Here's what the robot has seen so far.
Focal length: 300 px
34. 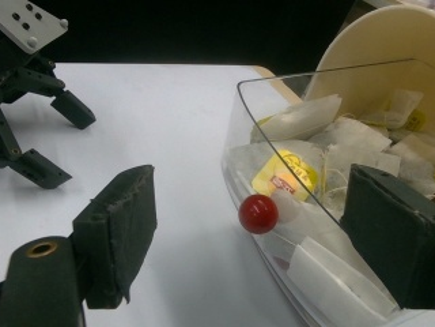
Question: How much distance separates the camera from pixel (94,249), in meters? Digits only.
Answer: 0.065

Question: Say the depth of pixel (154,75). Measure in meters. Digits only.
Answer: 0.441

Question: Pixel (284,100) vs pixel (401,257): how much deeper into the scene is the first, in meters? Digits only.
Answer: 0.106

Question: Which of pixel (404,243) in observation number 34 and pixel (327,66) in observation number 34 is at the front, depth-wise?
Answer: pixel (404,243) in observation number 34

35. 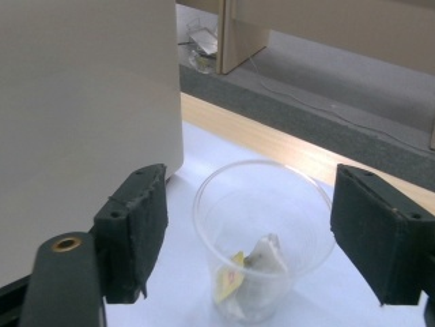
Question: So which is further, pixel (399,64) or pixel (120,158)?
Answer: pixel (399,64)

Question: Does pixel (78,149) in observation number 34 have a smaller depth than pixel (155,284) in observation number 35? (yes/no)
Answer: no

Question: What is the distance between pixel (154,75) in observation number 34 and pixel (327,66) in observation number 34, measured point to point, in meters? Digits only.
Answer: 0.316

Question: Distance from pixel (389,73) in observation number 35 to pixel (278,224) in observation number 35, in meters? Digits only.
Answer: 2.151

